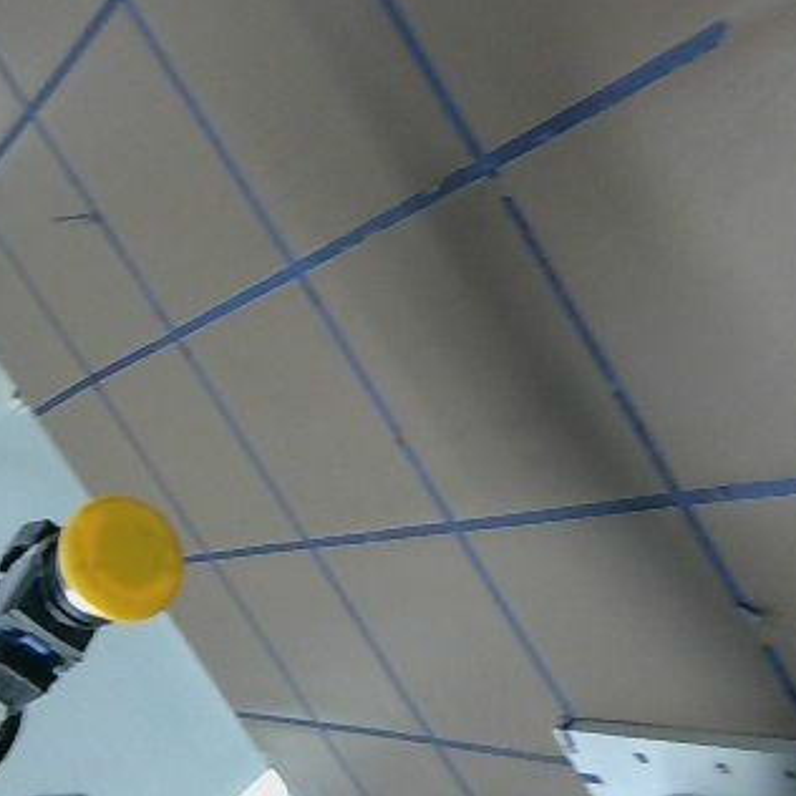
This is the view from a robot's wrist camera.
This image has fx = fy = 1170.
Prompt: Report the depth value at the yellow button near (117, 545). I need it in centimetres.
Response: Its depth is about 47.0 centimetres.

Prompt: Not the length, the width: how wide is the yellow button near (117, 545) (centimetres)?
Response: I'd say 4.9 centimetres.

